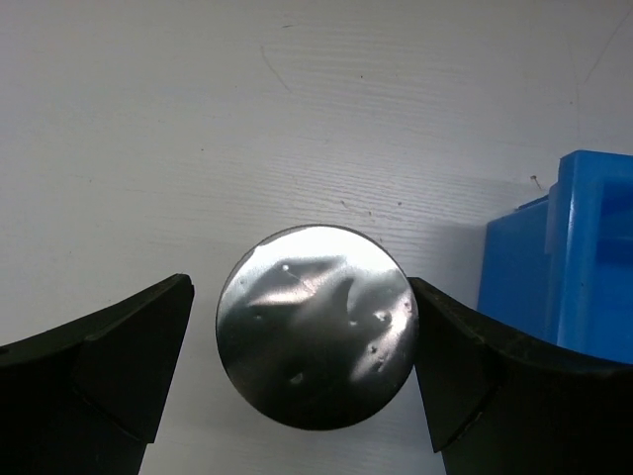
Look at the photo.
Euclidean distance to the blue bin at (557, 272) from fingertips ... 10 centimeters
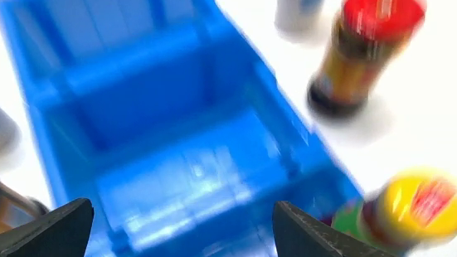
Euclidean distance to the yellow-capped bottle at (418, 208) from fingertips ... 11 centimeters
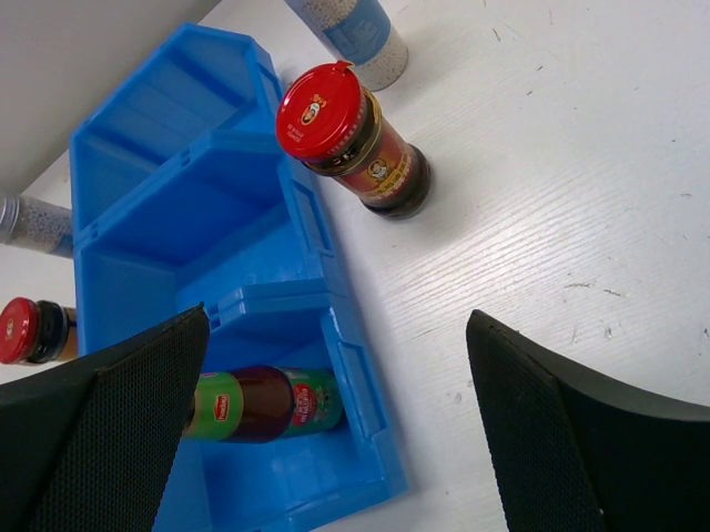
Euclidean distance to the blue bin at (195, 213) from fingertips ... 33 centimeters
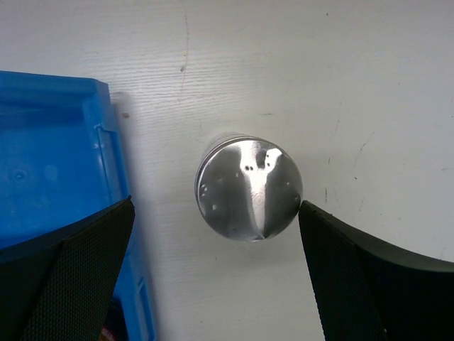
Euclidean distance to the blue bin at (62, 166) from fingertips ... 21 centimeters
